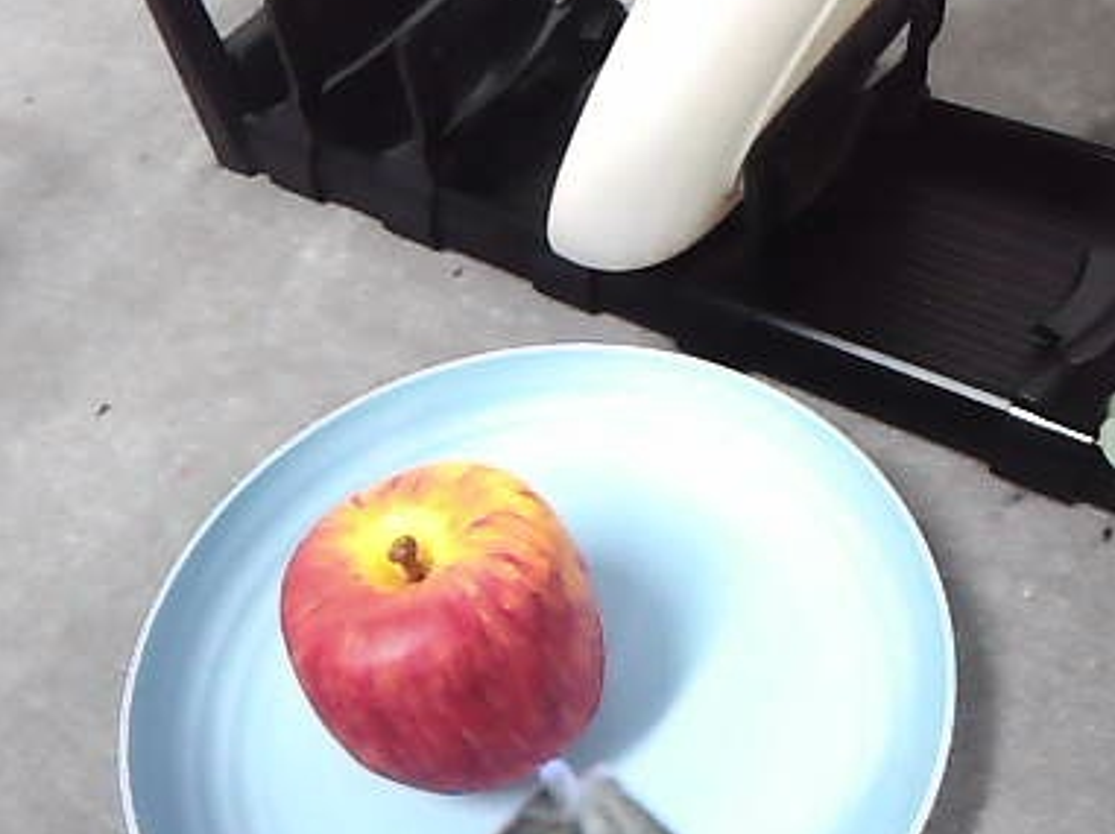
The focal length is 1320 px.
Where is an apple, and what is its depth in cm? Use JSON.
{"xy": [443, 618], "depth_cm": 27.0}
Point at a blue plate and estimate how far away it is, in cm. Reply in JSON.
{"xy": [774, 715], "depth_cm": 32.3}
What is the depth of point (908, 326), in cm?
38.8
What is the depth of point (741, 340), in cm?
38.6
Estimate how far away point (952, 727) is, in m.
0.320
